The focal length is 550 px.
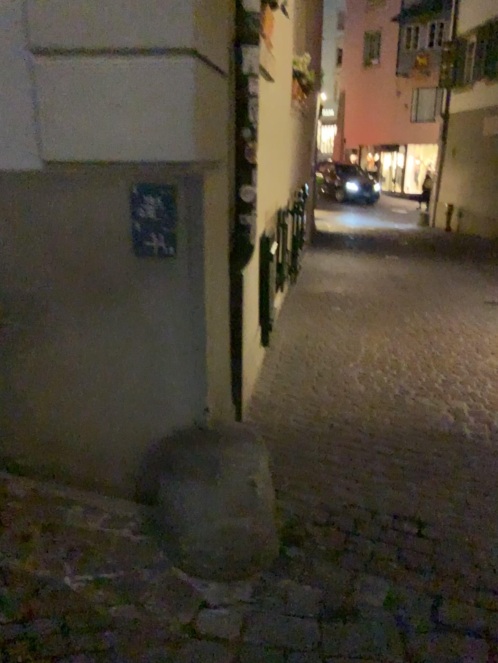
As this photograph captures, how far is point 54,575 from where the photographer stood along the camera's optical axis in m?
1.74

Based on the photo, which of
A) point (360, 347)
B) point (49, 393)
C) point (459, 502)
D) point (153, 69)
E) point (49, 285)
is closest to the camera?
point (153, 69)

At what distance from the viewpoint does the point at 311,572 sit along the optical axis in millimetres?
1930

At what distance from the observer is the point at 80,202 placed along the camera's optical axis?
1.79m

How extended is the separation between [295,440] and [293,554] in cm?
92

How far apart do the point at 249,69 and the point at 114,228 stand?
3.40 feet

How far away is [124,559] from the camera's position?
1.85m

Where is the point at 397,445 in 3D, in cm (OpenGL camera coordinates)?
(78, -64, -289)

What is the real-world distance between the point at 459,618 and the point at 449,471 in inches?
38.1

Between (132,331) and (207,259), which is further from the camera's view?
(207,259)

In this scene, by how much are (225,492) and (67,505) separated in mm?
634

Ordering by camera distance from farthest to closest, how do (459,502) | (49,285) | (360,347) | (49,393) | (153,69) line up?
(360,347) → (459,502) → (49,393) → (49,285) → (153,69)

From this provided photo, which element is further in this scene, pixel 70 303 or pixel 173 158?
pixel 70 303

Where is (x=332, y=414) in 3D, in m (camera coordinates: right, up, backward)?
(0.49, -0.53, -3.24)

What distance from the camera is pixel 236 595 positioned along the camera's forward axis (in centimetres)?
180

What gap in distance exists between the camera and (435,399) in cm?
353

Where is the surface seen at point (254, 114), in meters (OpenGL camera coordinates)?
(0.03, 1.01, -2.63)

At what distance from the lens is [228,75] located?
7.17 ft

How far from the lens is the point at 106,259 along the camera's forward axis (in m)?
1.84

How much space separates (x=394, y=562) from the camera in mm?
1994

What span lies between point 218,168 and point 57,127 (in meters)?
0.64

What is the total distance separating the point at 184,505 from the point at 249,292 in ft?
6.50

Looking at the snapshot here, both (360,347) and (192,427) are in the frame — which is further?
(360,347)
